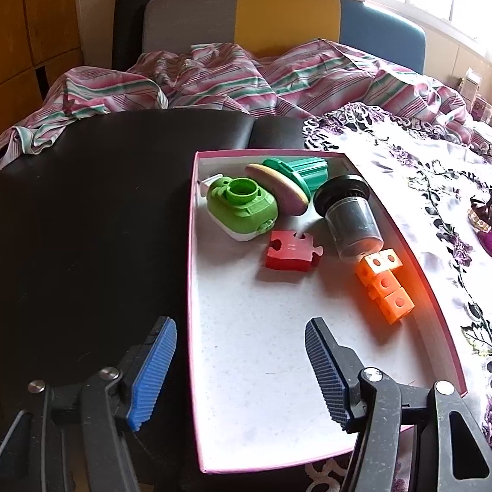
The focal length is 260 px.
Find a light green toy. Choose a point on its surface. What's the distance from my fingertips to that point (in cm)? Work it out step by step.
Where the fingertips would meet: at (239, 320), depth ≈ 13.1 cm
Light green toy: at (240, 207), depth ≈ 21.3 cm
Forward = object depth − fingertip depth = 21.3 − 13.1 = 8.2 cm
Right of the fingertips ≈ 0.1 cm
Down from the fingertips ≈ -7.2 cm
Distance = √(forward² + right² + down²) = √(8.2² + 0.1² + (-7.2)²) = 10.9 cm
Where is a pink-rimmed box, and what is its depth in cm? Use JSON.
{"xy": [261, 415], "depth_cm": 14.5}
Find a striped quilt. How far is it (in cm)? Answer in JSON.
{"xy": [318, 77], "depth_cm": 57.8}
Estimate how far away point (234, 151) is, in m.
0.287
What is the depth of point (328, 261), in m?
0.224
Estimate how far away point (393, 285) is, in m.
0.183
